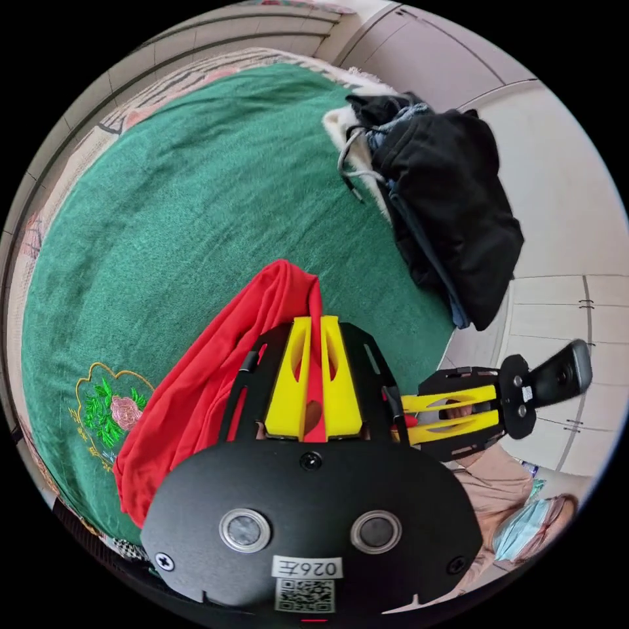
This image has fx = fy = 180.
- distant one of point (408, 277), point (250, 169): point (408, 277)
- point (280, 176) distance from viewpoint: 9 inches
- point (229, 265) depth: 9 inches
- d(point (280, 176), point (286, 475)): 13 inches
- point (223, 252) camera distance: 9 inches
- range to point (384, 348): 14 inches
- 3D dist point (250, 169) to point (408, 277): 14 inches
